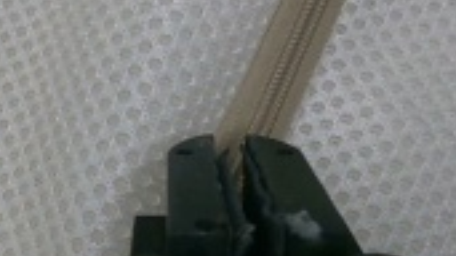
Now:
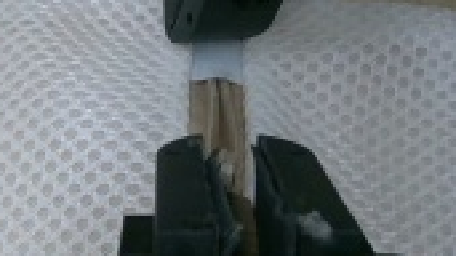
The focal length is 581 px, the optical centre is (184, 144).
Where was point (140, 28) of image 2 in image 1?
out of view
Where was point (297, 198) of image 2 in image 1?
on the gripper
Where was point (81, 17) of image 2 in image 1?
out of view
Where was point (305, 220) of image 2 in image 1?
on the gripper
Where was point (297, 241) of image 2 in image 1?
on the gripper
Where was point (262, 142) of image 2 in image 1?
on the gripper
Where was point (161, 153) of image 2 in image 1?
on the gripper
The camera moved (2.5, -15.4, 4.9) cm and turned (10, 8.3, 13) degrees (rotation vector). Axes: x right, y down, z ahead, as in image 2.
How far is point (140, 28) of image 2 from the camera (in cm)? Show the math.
Match in image 1: out of view, so can't triangulate
Depth by eye ≈ 15.2 cm
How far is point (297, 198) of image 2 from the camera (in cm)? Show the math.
Match in image 1: it moves with the camera, so can't triangulate
Depth by eye ≈ 7.8 cm
